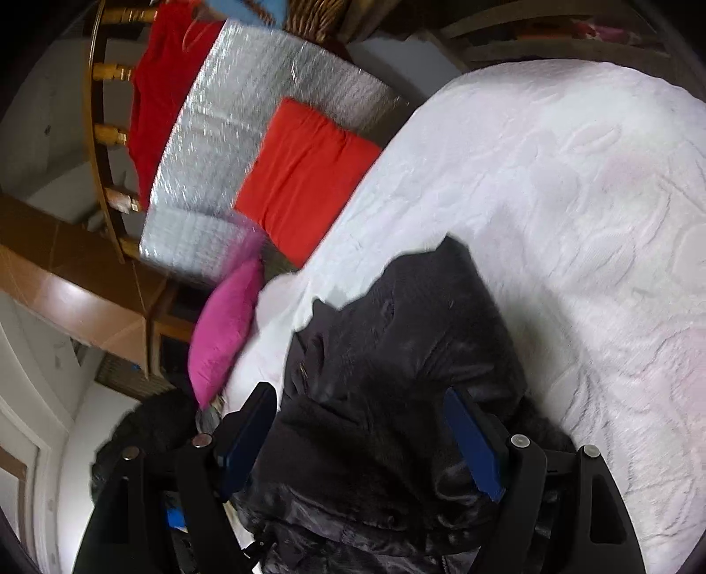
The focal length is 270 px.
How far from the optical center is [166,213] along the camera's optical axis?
2.377 ft

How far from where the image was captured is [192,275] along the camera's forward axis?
0.92 m

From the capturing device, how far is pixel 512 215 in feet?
0.60

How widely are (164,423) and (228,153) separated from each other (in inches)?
34.43

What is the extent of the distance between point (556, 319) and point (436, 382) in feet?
0.28

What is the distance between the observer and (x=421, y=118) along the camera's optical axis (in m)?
0.39

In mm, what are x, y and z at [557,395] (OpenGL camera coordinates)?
(119, -51, -123)

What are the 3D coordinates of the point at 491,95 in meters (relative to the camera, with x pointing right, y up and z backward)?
(0.173, 0.277, -0.236)

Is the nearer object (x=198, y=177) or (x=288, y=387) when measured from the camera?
(x=288, y=387)

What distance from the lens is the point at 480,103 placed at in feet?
0.82

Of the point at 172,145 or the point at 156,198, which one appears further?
the point at 156,198

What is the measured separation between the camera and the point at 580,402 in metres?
0.11

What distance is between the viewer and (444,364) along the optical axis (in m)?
0.16

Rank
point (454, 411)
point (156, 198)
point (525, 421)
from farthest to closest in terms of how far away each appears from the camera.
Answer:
point (156, 198) > point (525, 421) > point (454, 411)

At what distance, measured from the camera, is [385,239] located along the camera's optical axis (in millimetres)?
347

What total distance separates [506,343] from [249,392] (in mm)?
660

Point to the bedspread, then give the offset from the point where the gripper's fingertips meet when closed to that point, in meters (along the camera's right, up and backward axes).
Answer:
[573, 198], offset (0.153, 0.115, -0.006)

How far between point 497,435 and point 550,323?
103 mm
